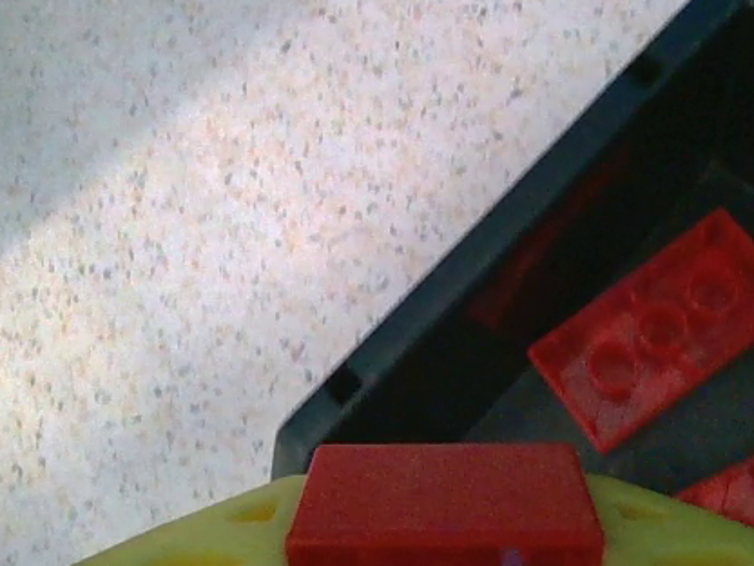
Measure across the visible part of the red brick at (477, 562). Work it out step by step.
True size ~ 3.0 cm
Endpoints: (289, 562), (602, 562)
Size in the image = 602 - 289 = 313 px
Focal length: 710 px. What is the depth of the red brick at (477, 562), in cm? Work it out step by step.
Distance = focal length * true size / size in the image = 710 * 3.0 / 313 = 6.8 cm
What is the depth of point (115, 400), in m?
0.247
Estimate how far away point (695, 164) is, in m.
0.200
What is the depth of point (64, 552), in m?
0.235
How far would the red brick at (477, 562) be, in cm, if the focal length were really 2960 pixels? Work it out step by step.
Distance = focal length * true size / size in the image = 2960 * 3.0 / 313 = 28.4 cm
